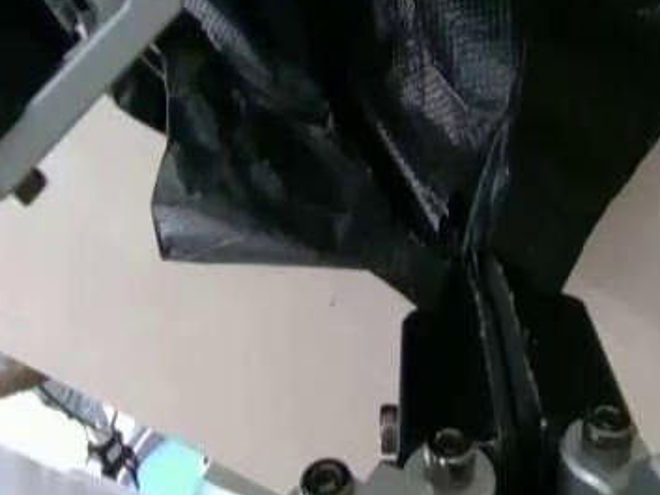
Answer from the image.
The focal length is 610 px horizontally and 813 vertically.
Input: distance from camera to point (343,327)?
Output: 0.492 meters
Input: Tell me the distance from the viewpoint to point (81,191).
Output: 0.478 meters
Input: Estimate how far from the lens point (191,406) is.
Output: 0.621 meters
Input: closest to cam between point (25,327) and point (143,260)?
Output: point (143,260)
